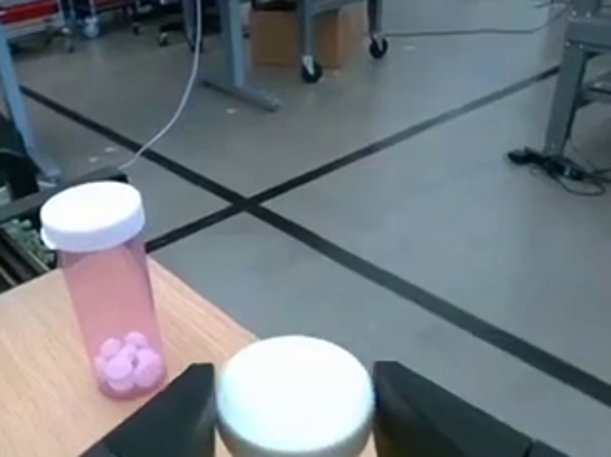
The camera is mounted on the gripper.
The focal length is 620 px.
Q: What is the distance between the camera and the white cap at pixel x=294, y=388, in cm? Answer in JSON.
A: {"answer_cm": 10.1}
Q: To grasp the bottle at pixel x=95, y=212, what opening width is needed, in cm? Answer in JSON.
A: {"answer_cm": 2.3}
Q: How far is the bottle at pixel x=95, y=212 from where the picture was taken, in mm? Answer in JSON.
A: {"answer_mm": 159}
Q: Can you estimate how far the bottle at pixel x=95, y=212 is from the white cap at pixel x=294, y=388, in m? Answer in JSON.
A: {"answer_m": 0.081}
